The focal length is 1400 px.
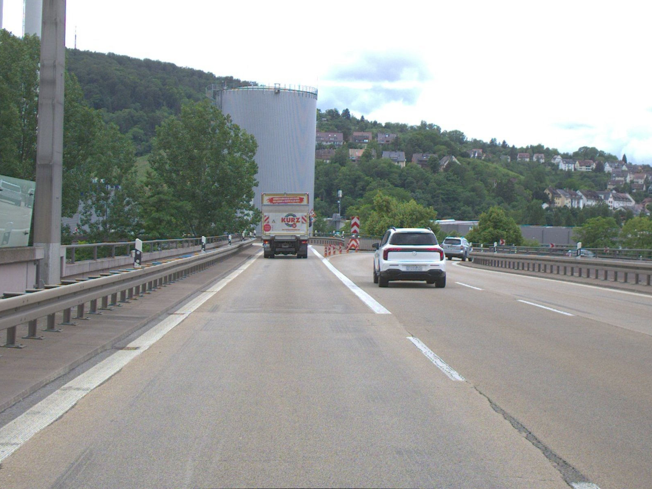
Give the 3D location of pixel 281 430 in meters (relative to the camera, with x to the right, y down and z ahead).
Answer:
(-0.33, 1.39, 10.48)

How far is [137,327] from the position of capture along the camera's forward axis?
20359 mm

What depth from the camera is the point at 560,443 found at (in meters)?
9.99

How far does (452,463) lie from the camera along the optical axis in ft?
30.2

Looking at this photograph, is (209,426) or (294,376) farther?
(294,376)

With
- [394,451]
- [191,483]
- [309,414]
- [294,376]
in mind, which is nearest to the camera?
[191,483]

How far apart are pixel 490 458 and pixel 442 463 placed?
355mm

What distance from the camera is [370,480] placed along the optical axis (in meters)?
8.47

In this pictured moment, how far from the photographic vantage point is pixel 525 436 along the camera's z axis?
10323mm

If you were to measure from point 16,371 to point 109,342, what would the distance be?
3888 mm

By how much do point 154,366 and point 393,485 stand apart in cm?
746

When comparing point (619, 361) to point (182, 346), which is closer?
point (619, 361)

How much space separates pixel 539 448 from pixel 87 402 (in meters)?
4.19

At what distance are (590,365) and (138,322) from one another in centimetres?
790

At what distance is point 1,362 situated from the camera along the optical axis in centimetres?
1435

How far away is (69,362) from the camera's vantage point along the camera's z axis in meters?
14.8

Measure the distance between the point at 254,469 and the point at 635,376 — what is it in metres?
7.19

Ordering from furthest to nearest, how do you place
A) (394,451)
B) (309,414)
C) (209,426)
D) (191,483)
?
1. (309,414)
2. (209,426)
3. (394,451)
4. (191,483)

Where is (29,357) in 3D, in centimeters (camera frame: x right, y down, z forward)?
(-319, 121, 1497)

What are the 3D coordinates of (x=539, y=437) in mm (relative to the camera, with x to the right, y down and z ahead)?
(1575, 1413, 10311)

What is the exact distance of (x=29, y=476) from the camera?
837cm

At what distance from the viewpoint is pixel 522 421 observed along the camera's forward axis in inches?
441

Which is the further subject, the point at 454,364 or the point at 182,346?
the point at 182,346
